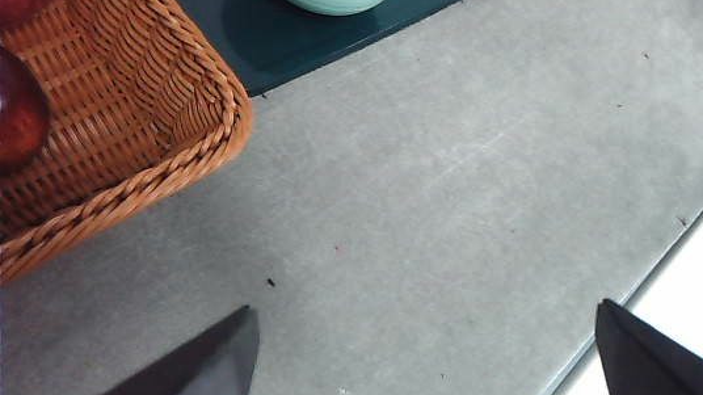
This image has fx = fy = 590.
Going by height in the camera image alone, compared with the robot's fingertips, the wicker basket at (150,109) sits higher.
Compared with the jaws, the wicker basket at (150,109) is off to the left.
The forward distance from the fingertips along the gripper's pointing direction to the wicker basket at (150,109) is 8.9 in.
